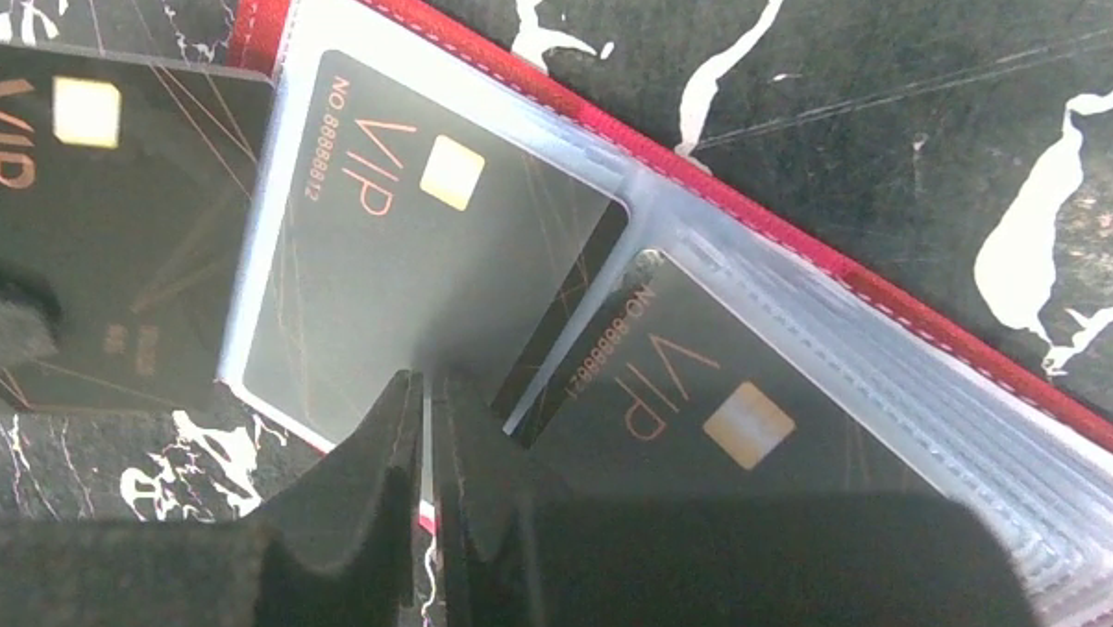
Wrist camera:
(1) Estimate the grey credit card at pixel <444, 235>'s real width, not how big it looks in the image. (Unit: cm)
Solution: 5.2
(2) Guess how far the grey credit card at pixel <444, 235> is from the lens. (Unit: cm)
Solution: 12.8
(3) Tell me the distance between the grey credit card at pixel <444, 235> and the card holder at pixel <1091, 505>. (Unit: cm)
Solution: 9.0
